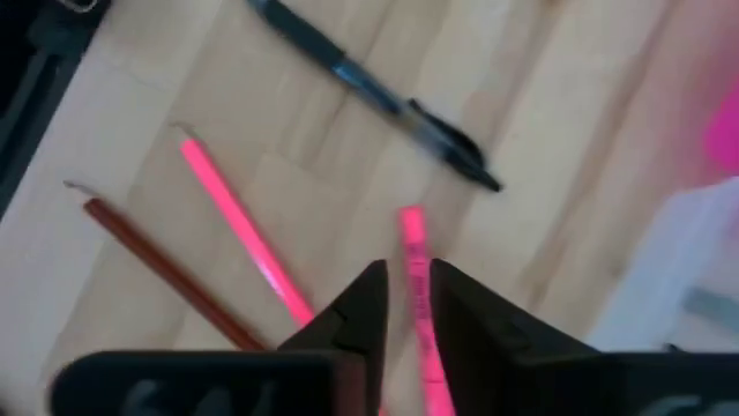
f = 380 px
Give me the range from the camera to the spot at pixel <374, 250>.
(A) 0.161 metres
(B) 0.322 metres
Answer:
(A) 0.161 metres
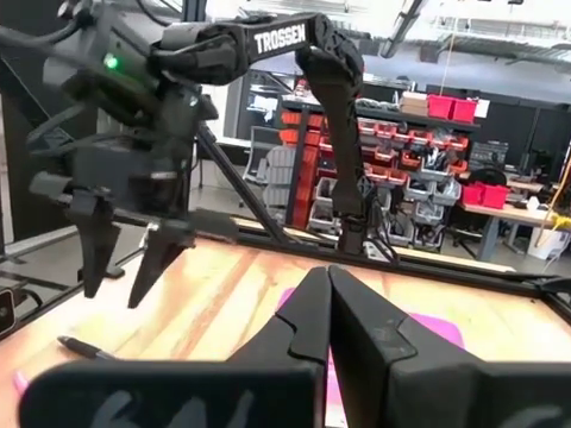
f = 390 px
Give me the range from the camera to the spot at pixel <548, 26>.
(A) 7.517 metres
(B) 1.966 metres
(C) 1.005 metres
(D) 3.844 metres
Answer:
(D) 3.844 metres
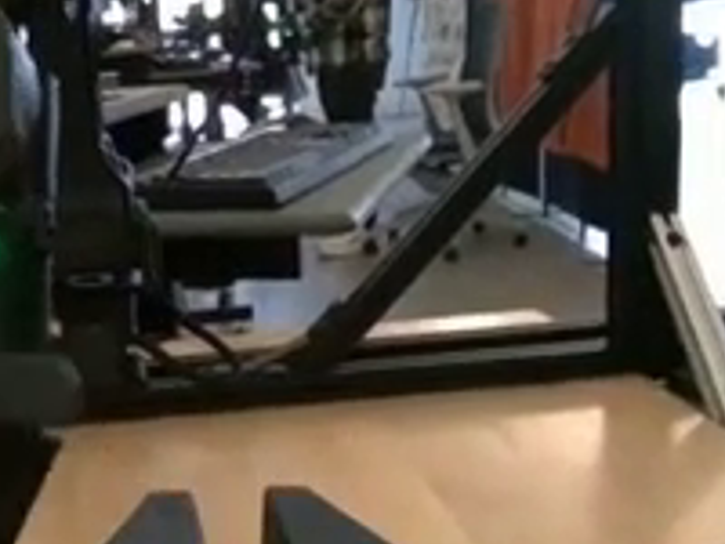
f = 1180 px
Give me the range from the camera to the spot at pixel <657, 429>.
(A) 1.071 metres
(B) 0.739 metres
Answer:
(B) 0.739 metres
